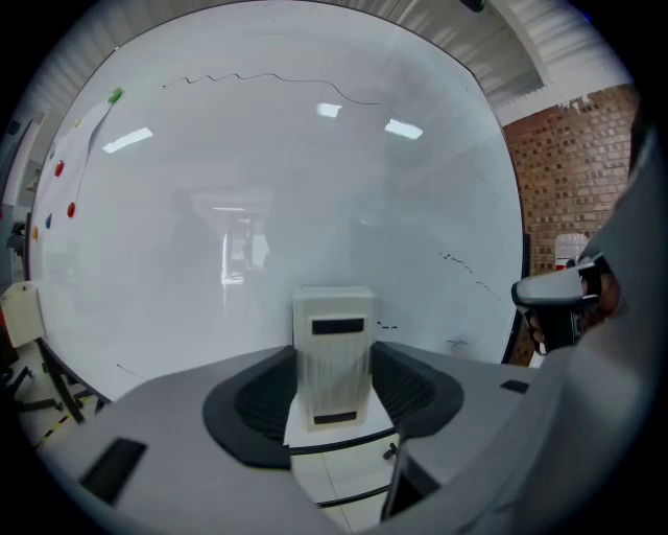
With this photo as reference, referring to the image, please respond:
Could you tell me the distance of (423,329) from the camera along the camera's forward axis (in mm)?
157

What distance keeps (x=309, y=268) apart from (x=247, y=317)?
6.4cm

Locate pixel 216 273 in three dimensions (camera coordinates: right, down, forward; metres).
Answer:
(-0.092, 0.005, 0.106)

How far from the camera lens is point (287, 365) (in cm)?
7.9

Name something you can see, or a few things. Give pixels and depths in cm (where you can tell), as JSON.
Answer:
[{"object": "eraser", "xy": [334, 354], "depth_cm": 9.0}, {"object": "board", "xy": [261, 189], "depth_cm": 11.1}, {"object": "brick wall", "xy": [574, 178]}]

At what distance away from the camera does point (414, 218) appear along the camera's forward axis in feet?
0.48

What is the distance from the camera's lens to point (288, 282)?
0.395 feet

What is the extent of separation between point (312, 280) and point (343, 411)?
10.3 cm

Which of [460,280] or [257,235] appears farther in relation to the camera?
[460,280]

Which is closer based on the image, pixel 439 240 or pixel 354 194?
pixel 354 194

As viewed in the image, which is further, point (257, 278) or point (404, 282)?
point (404, 282)

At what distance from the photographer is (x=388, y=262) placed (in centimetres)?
14.1

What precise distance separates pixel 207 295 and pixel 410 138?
0.839 feet

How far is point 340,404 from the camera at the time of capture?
89 millimetres

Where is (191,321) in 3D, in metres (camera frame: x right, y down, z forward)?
(-0.120, 0.046, 0.101)

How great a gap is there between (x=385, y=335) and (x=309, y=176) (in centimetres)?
16.3

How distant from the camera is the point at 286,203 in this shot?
116mm

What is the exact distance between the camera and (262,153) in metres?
0.11
